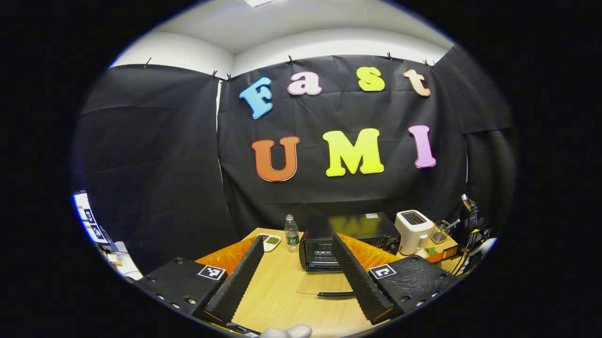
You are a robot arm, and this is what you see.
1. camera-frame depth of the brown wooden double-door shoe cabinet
I can't spot any brown wooden double-door shoe cabinet.
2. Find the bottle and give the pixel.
x=292, y=234
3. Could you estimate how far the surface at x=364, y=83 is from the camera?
~27.6 inches.
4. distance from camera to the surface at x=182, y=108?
~24.3 inches.
